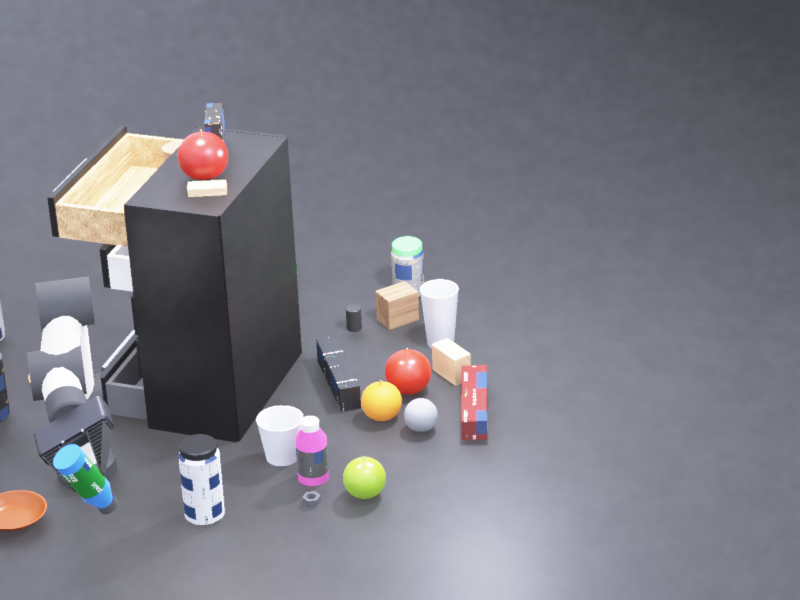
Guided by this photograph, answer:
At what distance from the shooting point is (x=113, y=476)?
3.560 meters

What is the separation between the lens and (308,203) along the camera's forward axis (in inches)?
173.76

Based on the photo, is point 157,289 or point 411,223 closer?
point 157,289

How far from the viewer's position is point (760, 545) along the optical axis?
3341mm

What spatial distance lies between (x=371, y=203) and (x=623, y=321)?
695 millimetres

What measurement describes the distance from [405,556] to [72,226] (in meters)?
0.788

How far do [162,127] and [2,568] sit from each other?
1.621m

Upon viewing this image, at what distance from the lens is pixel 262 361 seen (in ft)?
12.153

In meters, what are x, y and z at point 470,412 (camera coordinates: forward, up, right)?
(3.630, -0.191, 0.120)

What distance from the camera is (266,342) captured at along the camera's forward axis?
371.1 centimetres

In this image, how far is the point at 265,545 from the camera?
338.6 centimetres

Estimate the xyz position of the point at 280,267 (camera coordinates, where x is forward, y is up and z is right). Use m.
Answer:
(3.730, 0.057, -0.209)

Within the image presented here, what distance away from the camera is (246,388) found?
3.646m

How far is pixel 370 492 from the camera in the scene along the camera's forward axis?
3.459m

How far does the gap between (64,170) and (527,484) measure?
5.051 ft

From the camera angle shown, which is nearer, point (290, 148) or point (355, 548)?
point (355, 548)

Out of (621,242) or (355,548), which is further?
(621,242)
